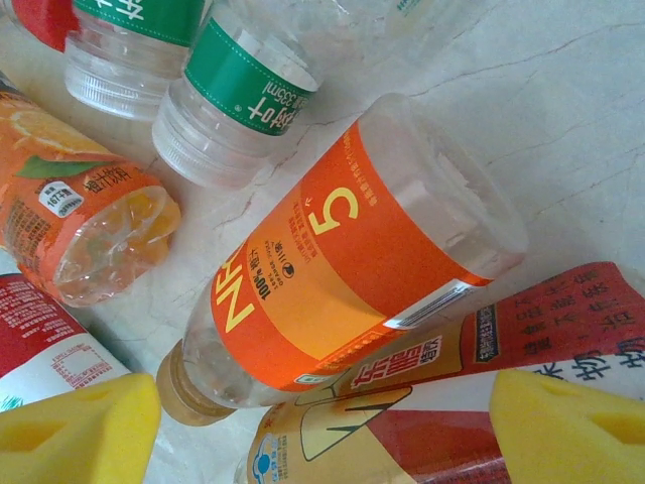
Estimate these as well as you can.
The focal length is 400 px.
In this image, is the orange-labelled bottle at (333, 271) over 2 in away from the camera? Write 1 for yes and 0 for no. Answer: 1
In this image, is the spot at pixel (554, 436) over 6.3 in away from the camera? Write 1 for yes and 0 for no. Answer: 0
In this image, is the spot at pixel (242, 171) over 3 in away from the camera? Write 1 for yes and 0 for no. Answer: 1
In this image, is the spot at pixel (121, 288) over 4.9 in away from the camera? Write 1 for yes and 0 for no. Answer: 1
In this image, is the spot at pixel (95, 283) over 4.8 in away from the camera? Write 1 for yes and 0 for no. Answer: 1
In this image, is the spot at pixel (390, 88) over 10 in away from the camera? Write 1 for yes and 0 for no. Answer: 0
